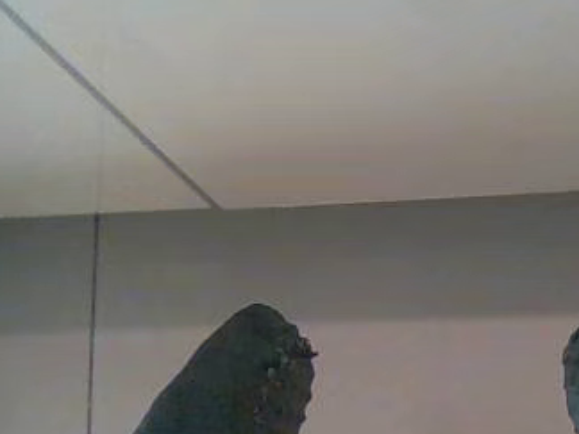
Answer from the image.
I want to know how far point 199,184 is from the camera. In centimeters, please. Roughly 64.9 centimeters.
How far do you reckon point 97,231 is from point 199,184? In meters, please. Roughly 0.172 meters.
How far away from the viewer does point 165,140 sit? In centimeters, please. Roughly 52.6 centimeters.
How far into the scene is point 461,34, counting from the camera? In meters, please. Roughly 0.353 meters.
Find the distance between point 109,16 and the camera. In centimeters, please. Roughly 35.9 centimeters.
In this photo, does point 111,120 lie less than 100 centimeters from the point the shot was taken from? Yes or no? Yes.
